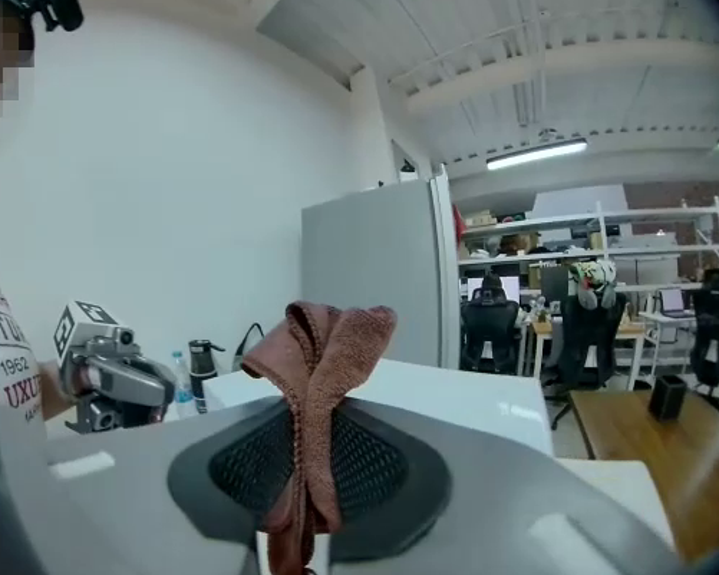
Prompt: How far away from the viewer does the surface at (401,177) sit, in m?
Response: Approximately 0.854 m.

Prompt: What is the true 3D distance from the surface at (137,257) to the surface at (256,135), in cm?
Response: Approximately 73.1 cm.

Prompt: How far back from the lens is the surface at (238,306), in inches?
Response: Approximately 28.6 in.

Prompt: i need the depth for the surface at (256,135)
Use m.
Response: Approximately 0.796 m.

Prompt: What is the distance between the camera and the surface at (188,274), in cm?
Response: Approximately 58.2 cm.

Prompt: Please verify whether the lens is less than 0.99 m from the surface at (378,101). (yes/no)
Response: No.

